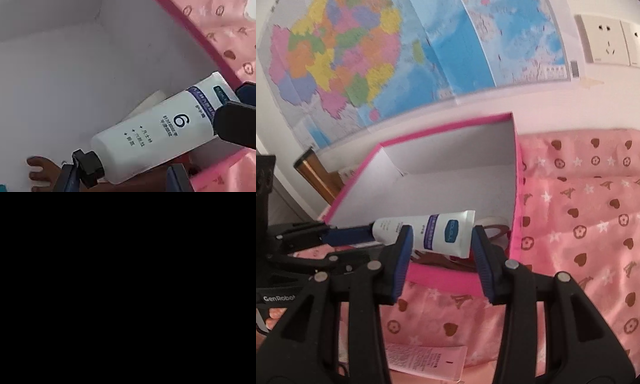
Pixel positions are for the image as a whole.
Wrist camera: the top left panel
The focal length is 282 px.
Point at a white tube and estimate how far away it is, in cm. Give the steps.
Position in the image: (151, 130)
Edges: (154, 104), (179, 155)
Apparent size = sqrt((179 - 154)^2 + (155 - 104)^2) = 57 px
Physical size ≈ 2.8 cm
Depth = focal length * physical size / apparent size = 282 * 2.8 / 57 = 13.9 cm
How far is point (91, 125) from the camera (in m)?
0.258
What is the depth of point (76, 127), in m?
0.254
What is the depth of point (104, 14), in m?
0.329
